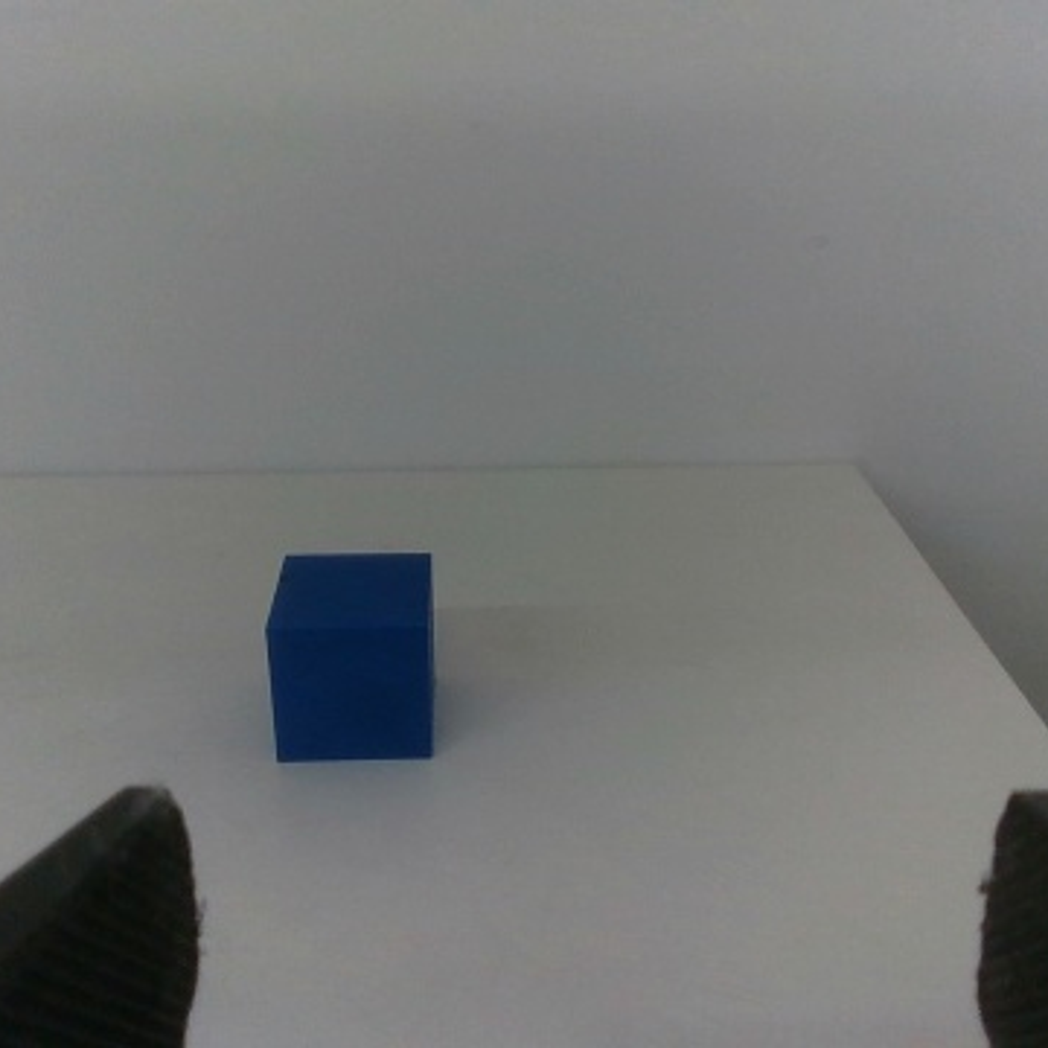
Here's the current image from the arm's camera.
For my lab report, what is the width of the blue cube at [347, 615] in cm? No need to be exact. Approx. 5 centimeters.
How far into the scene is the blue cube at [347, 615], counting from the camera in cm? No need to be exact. Approx. 41 centimeters.
